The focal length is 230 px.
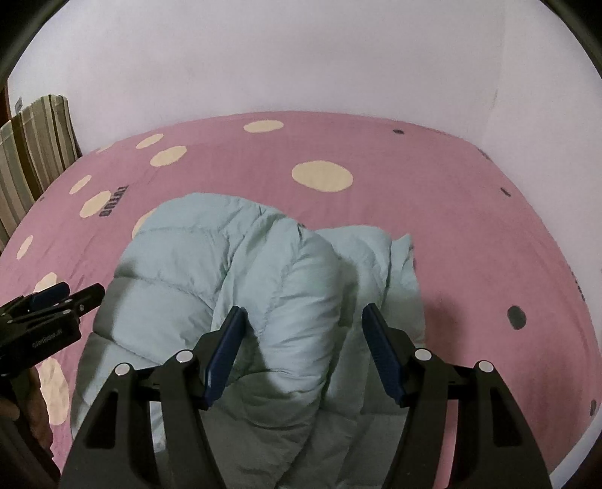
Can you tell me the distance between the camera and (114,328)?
0.108 metres

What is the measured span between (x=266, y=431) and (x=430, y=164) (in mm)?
532

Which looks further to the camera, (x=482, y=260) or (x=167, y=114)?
(x=167, y=114)

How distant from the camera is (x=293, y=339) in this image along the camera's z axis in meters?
0.099

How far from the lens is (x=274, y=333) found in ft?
0.333

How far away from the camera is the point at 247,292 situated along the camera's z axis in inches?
4.51

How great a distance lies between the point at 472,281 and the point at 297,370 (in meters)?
0.251

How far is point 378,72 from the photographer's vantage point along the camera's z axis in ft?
1.642

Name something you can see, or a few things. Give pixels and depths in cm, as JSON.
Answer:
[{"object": "pale quilted jacket", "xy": [240, 271], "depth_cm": 12.1}, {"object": "pink sheet", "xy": [433, 210], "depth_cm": 31.5}]

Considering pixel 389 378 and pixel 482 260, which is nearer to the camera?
pixel 389 378

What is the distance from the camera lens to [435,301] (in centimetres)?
21.4

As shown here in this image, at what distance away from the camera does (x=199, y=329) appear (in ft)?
0.373

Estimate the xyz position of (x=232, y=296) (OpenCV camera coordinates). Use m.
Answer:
(-0.038, 0.023, 0.116)

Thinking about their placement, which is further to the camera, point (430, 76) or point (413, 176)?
point (430, 76)

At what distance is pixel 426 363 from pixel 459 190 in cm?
43.5

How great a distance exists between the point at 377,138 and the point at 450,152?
0.748ft

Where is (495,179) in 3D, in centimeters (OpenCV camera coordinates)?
(51.7, -20.3, 43.7)

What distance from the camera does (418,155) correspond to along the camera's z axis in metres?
0.445
